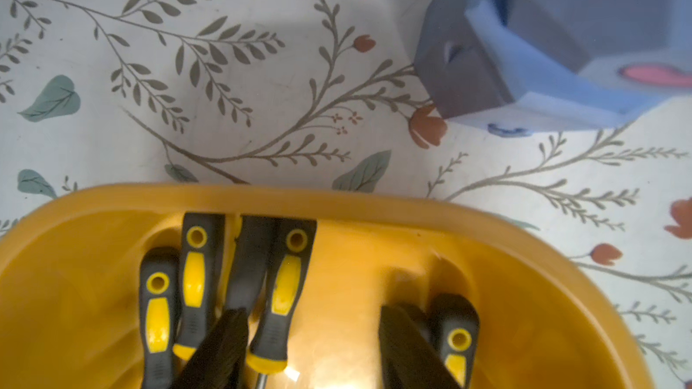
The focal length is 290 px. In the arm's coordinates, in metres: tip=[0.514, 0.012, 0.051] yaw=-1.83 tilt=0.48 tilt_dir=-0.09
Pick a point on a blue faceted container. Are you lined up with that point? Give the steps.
Blue faceted container: pixel (525, 32)
Going straight down, the gripper lands at: (315, 282)
Error right in the picture ≈ 0.049 m
Error up in the picture ≈ 0.075 m
Picture right, in the arm's axes = (cos(yaw), sin(yaw)) = (cos(-1.83), sin(-1.83)) = (-0.256, -0.967)
Picture up, in the arm's axes = (-sin(yaw), cos(yaw)) = (0.967, -0.256)
Move = error right × picture right + error up × picture up = 0.049 × (-0.256, -0.967) + 0.075 × (0.967, -0.256) = (0.060, -0.067) m
Target = tip + move = (0.514, 0.012) + (0.060, -0.067) = (0.574, -0.055) m
Length of the move = √(0.060² + (-0.067)²) = 0.090 m
Lined up (within 0.02 m)? 0.090 ≥ 0.02, so no
